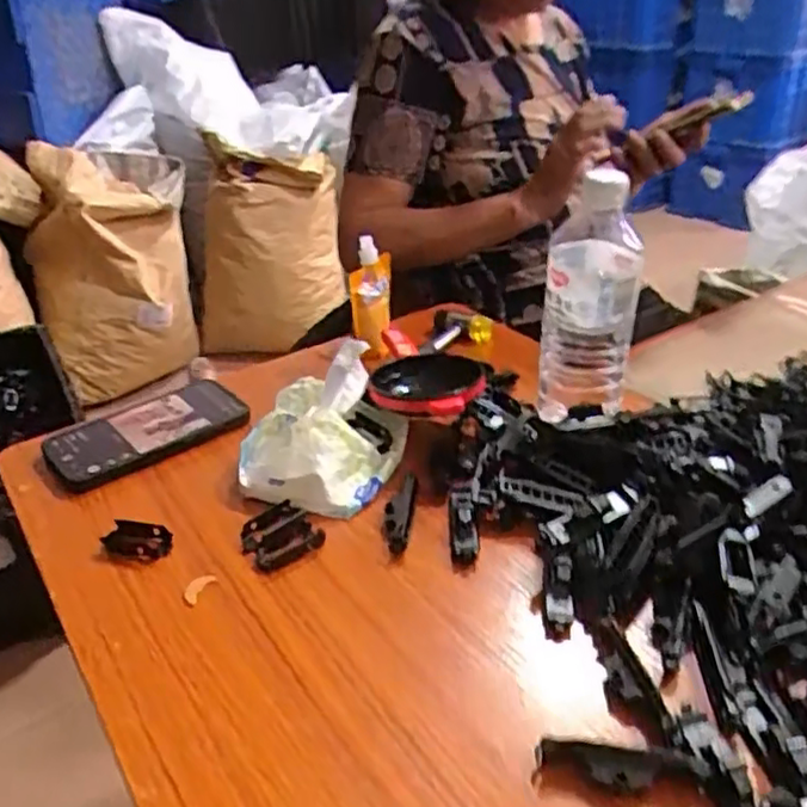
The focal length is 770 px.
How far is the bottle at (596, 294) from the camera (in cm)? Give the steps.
Edge pixels: (603, 165), (583, 406)
True span ≈ 18.1 cm
Span in pixels = sqrt((603 - 583)^2 + (406 - 165)^2) = 242 px
Distance = focal length * true span / span in pixels = 770 * 18.1 / 242 = 57.6 cm
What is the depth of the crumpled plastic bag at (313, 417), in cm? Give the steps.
Edge pixels: (362, 342), (246, 497)
True span ≈ 14.8 cm
Span in pixels = sqrt((362 - 246)^2 + (497 - 342)^2) = 194 px
Distance = focal length * true span / span in pixels = 770 * 14.8 / 194 = 58.7 cm
